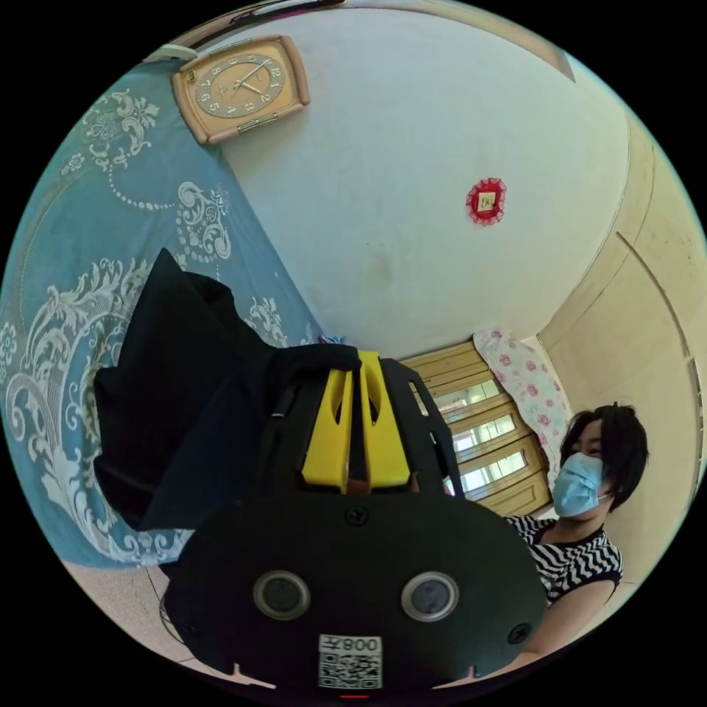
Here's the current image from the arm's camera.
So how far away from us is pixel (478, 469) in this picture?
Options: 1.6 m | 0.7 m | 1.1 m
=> 1.6 m
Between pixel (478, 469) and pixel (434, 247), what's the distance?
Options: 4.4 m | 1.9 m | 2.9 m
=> 1.9 m
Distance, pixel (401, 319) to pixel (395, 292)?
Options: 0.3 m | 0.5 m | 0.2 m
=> 0.3 m
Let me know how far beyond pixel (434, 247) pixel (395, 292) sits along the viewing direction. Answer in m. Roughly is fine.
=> 0.3 m
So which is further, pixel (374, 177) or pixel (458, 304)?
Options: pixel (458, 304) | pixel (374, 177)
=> pixel (458, 304)
